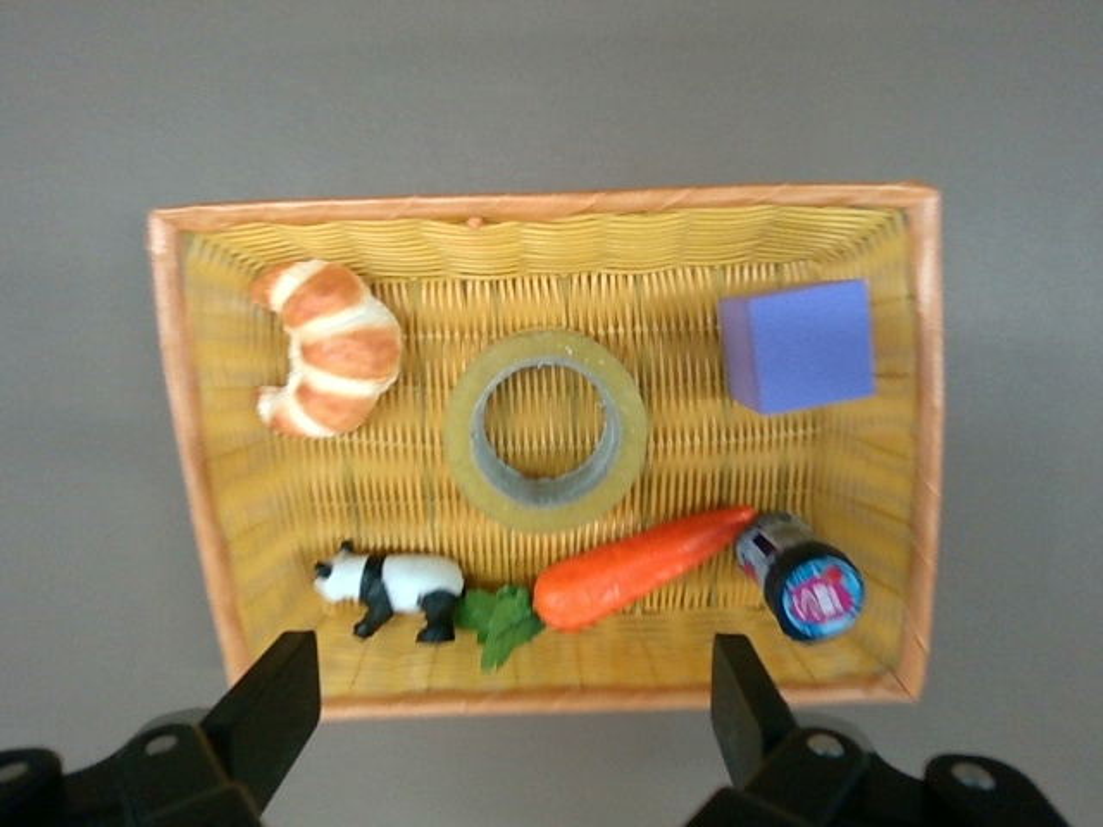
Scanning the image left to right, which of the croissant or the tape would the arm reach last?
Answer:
the tape
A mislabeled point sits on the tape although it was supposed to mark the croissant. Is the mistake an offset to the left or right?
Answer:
right
